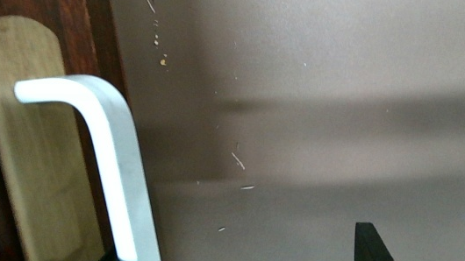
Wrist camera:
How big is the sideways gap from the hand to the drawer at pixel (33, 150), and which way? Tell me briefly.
Looks like 78 millimeters to the left.

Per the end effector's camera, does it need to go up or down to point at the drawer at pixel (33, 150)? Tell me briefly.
Up from the camera's view.

